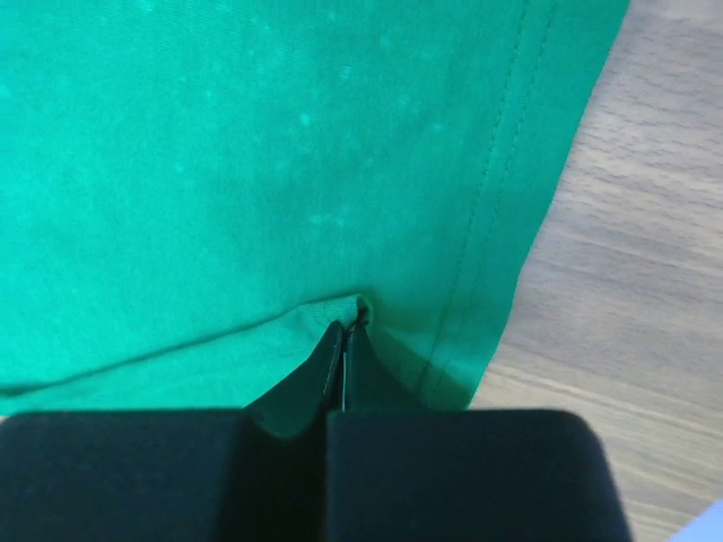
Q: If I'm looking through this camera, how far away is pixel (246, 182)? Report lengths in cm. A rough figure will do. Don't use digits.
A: Fourteen centimetres.
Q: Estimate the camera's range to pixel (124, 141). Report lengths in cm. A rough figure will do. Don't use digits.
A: Fourteen centimetres.
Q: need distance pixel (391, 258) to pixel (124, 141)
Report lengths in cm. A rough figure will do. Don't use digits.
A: Nine centimetres.
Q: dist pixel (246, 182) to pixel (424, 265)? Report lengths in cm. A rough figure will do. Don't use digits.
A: Six centimetres.
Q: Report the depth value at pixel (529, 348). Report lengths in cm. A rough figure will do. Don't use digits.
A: Fifteen centimetres.
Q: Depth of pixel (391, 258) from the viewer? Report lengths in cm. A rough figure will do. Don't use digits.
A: Fourteen centimetres.
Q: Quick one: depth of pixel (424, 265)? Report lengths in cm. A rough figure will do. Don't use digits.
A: Fourteen centimetres.
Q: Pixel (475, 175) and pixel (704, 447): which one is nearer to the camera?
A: Pixel (475, 175).
